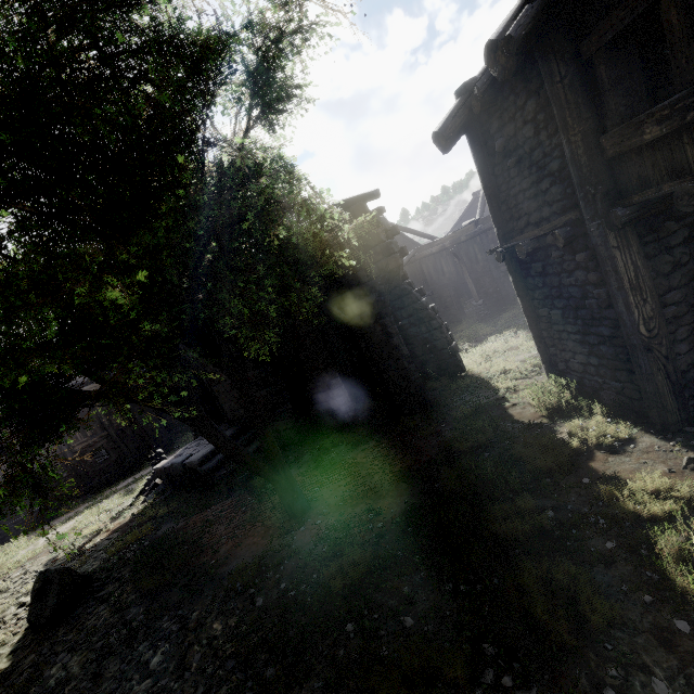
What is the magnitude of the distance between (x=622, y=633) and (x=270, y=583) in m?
4.91

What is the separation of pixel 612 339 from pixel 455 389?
223 inches

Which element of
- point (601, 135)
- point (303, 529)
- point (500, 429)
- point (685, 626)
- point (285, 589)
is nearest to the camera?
point (685, 626)

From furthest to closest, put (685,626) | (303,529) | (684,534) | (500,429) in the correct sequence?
1. (500,429)
2. (303,529)
3. (684,534)
4. (685,626)

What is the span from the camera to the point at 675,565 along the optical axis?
3439 mm

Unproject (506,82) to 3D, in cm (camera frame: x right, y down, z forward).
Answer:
(281, -463, 609)

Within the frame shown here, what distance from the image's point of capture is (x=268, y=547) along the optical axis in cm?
702

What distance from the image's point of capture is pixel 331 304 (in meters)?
11.2

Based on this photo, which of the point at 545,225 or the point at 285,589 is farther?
the point at 545,225

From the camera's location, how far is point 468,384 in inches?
467

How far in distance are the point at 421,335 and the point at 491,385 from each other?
3.75 meters

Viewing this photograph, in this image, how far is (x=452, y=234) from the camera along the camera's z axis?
72.7 feet

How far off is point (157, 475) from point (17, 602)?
5.24m

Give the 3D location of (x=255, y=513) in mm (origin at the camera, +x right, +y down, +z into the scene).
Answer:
(-2286, 4152, 8656)

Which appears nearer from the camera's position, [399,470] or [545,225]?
[545,225]

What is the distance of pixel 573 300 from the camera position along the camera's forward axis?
21.9ft

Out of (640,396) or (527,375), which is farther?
(527,375)

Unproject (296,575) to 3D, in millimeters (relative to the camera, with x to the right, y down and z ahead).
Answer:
(-841, 3806, 5785)

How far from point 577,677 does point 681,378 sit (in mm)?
4610

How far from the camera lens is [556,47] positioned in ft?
15.8

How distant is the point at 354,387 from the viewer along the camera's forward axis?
634 inches

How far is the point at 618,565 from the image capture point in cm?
396

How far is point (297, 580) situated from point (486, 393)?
7336 mm
